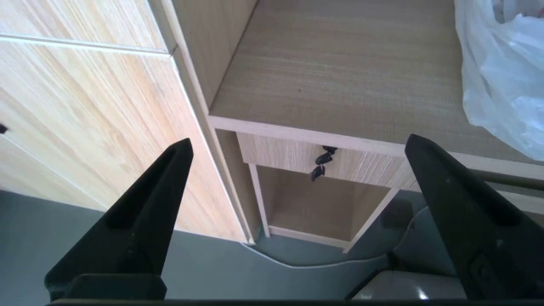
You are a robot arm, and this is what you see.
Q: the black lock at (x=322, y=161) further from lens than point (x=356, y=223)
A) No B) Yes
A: A
